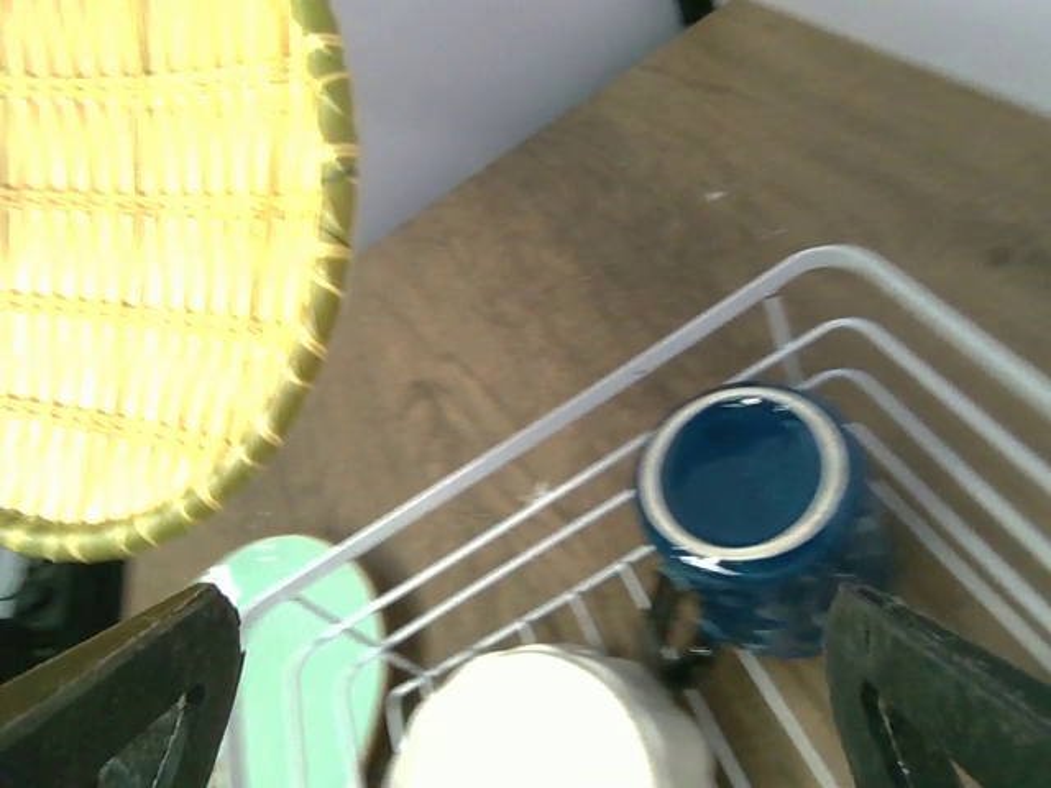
### How much distance lies between the dark blue mug @ column 757, row 513 and the dish rack @ column 922, row 509, point to point? I need it in m.
0.123

### gripper aperture needed for the dark blue mug? I need it in m.
0.075

### What is the distance between the camera and the dark blue mug? I need it in m.
0.219

### What's the depth of the dish rack in this frame? I need it in m.
0.288

### Can u tell how long the dark blue mug is
I need it in m.
0.112

